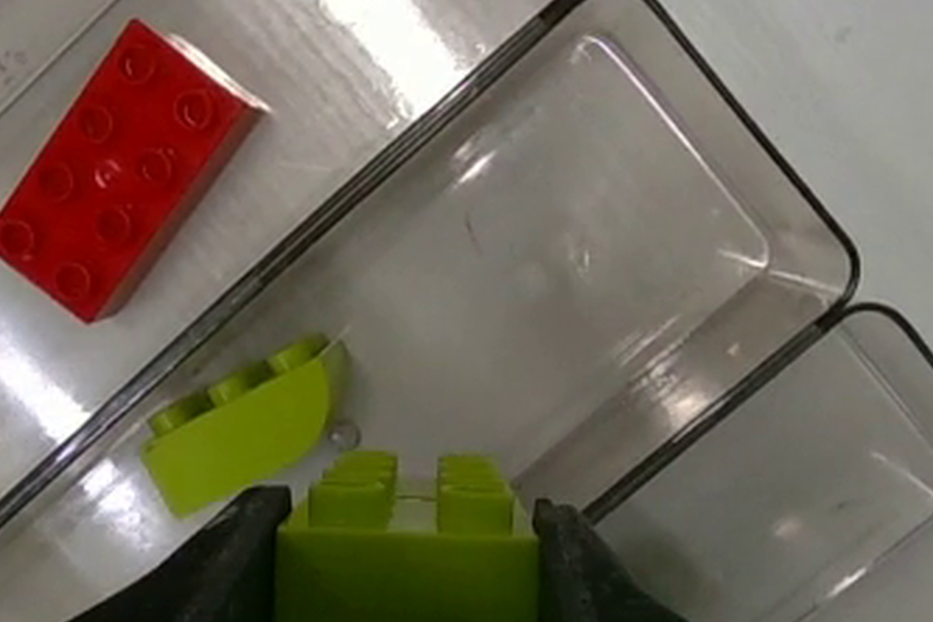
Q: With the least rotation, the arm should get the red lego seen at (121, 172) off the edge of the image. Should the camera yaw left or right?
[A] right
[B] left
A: [A] right
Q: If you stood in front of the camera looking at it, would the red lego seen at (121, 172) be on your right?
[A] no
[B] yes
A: [B] yes
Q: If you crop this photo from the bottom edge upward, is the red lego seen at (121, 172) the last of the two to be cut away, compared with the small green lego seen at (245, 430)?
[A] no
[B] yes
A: [B] yes
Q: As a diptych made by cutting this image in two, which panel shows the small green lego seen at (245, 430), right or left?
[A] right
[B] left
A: [B] left
